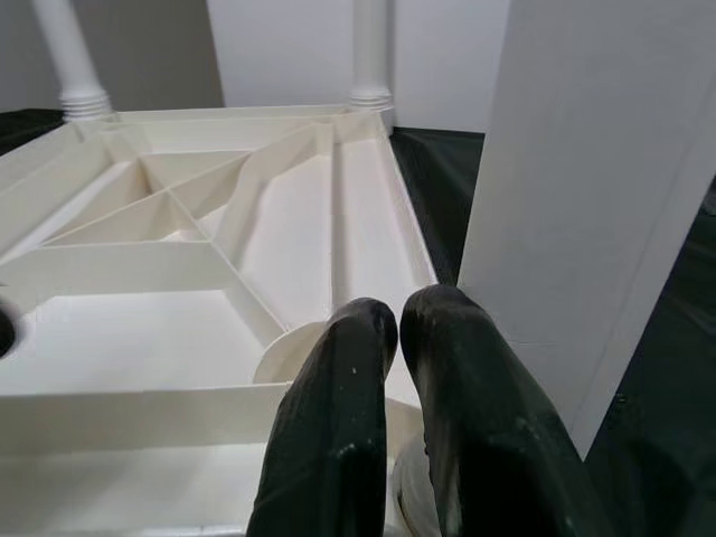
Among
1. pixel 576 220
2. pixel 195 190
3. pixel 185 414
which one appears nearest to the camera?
pixel 576 220

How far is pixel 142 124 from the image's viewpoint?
1.572 feet

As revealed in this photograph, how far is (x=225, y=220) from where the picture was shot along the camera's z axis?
0.329 m

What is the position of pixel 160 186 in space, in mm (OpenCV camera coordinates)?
(-180, -68, 417)

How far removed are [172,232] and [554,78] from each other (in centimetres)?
32.3

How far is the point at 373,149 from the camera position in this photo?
49.4cm

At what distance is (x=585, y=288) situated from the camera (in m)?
0.077

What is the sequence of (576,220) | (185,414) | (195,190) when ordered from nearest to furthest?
1. (576,220)
2. (185,414)
3. (195,190)

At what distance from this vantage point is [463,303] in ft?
0.256

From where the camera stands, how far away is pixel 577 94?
6.6 centimetres

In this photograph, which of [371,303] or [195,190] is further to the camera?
[195,190]

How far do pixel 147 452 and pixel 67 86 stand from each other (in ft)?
1.685

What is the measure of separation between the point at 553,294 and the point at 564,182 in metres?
0.020

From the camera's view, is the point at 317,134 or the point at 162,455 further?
the point at 317,134

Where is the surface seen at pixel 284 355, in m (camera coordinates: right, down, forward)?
(-0.029, 0.039, 0.185)

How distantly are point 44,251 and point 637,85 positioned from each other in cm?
29.1

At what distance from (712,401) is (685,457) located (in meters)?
0.044

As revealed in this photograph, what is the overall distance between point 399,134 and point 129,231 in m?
0.324

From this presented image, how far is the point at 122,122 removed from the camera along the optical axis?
49.2cm

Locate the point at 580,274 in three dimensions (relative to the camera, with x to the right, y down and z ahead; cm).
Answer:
(3.8, 0.2, 7.6)

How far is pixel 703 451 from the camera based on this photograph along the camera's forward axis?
184 millimetres

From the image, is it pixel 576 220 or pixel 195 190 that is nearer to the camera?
pixel 576 220

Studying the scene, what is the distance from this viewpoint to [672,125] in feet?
0.206
